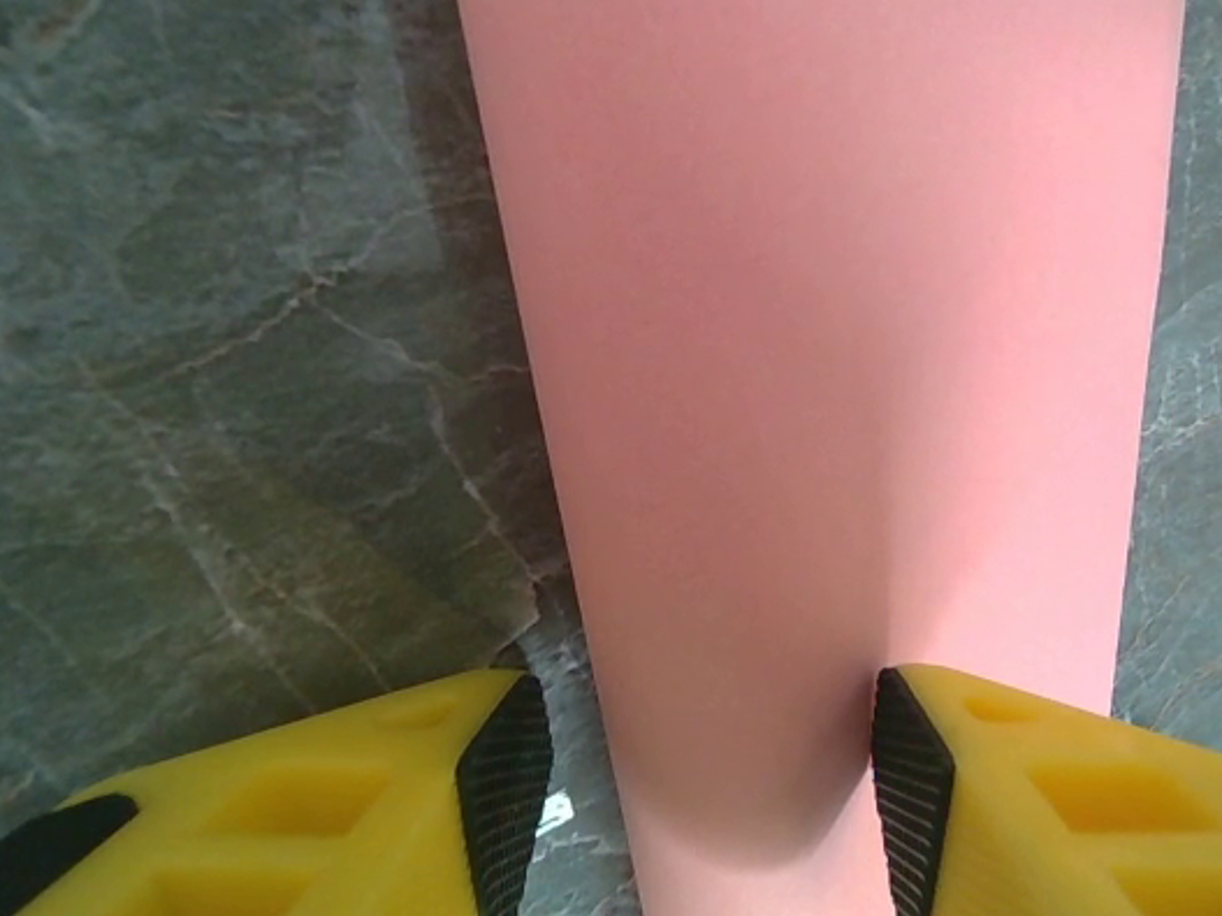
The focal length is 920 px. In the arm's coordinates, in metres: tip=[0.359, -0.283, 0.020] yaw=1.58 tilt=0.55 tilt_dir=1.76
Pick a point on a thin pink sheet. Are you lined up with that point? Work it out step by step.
Thin pink sheet: at (828, 68)
Going straight down, the gripper lands at: (702, 703)
Offset right in the image ≈ 0.011 m
Offset up in the image ≈ 0.062 m
Image right, in the arm's axes = (cos(yaw), sin(yaw)) = (cos(1.58), sin(1.58)) = (-0.009, 1.000)
Image up, in the arm's axes = (-sin(yaw), cos(yaw)) = (-1.000, -0.009)
Move = offset right · image right + offset up · image up = 0.011 · (-0.009, 1.000) + 0.062 · (-1.000, -0.009) = (-0.062, 0.010) m
Target = tip + move = (0.359, -0.283) + (-0.062, 0.010) = (0.297, -0.273) m
Distance to move = √((-0.062)² + 0.010²) = 0.063 m
Lined up (within 0.02 m)? 0.063 ≥ 0.02, so no
